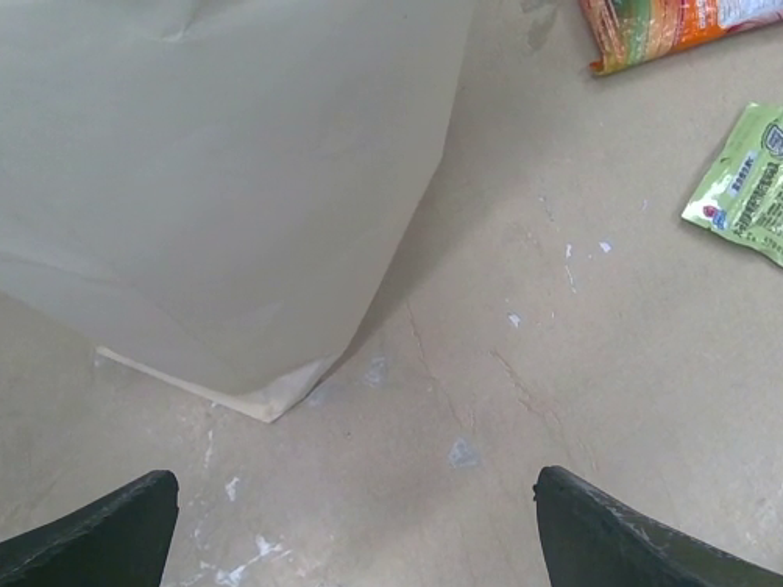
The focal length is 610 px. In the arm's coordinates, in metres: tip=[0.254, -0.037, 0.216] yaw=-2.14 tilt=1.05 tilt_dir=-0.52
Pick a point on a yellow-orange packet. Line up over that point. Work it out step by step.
Yellow-orange packet: at (635, 32)
Where the gripper would land: (400, 501)
Error right in the picture ~ 0.147 m
Error up in the picture ~ 0.278 m
Picture right, in the arm's axes = (cos(yaw), sin(yaw)) = (cos(-2.14), sin(-2.14)) = (-0.539, -0.842)
Picture up, in the arm's axes = (-sin(yaw), cos(yaw)) = (0.842, -0.539)
Move = error right * picture right + error up * picture up = 0.147 * (-0.539, -0.842) + 0.278 * (0.842, -0.539) = (0.155, -0.274) m
Goal = tip + move = (0.254, -0.037) + (0.155, -0.274) = (0.409, -0.311) m
Length of the move = sqrt(0.155**2 + (-0.274)**2) = 0.315 m
Lined up to begin with (within 0.02 m)? 0.315 >= 0.02, so no
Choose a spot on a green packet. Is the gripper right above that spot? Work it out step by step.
Green packet: at (780, 195)
Where the gripper would land: (400, 501)
Error right in the picture ~ 0.225 m
Error up in the picture ~ 0.174 m
Picture right, in the arm's axes = (cos(yaw), sin(yaw)) = (cos(-2.14), sin(-2.14)) = (-0.539, -0.842)
Picture up, in the arm's axes = (-sin(yaw), cos(yaw)) = (0.842, -0.539)
Move = error right * picture right + error up * picture up = 0.225 * (-0.539, -0.842) + 0.174 * (0.842, -0.539) = (0.025, -0.283) m
Goal = tip + move = (0.254, -0.037) + (0.025, -0.283) = (0.279, -0.320) m
Length of the move = sqrt(0.025**2 + (-0.283)**2) = 0.284 m
Lined up (within 0.02 m)? 0.284 >= 0.02, so no
